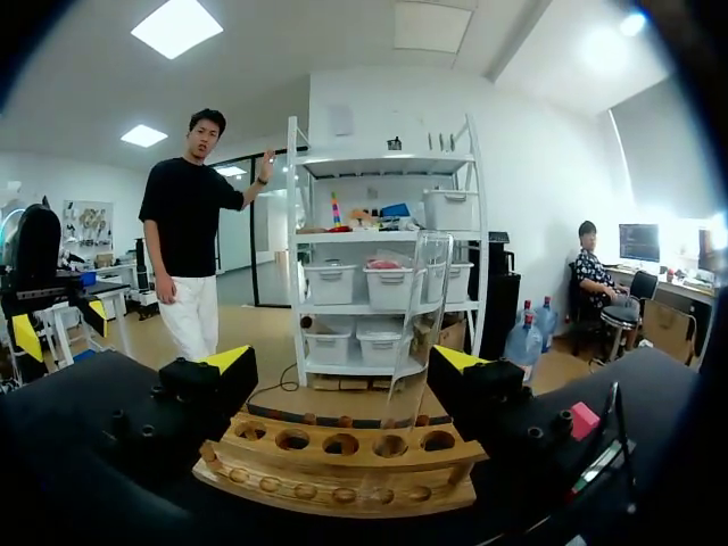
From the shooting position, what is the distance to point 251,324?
8.698ft

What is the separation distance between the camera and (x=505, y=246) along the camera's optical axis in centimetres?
166.3

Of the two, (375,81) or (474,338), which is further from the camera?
(375,81)

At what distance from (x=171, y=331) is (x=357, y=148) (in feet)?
5.78

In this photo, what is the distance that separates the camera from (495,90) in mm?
1478

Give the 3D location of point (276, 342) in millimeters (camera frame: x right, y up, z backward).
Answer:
(-695, -759, -2170)

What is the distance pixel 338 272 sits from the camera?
1345 millimetres

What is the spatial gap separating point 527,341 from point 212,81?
3.47 m

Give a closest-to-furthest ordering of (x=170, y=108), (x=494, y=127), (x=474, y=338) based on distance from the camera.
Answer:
(x=474, y=338) < (x=494, y=127) < (x=170, y=108)

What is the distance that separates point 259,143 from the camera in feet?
10.18

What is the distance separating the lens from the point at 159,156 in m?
3.14

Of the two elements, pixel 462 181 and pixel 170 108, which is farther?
pixel 170 108

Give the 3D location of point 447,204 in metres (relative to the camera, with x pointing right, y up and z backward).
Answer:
(0.557, 0.341, -1.248)

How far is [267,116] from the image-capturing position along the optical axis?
2591 mm

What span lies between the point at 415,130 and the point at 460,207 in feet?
2.86

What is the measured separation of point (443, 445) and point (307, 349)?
1.48m

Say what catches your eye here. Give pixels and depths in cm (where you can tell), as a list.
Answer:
- wooden rack (342, 461): 10.2 cm
- test tube (415, 330)

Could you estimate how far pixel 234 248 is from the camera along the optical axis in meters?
3.42
